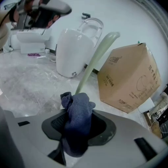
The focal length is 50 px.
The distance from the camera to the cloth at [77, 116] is 7.2 cm.
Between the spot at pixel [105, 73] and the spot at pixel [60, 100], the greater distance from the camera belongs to the spot at pixel [105, 73].
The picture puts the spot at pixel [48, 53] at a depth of 90.3 cm.
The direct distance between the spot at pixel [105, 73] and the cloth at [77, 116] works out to 72.7 cm.
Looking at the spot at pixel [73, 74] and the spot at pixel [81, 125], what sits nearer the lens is the spot at pixel [81, 125].
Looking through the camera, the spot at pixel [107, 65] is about 74.6 cm away.
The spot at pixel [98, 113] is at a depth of 8.2 cm.
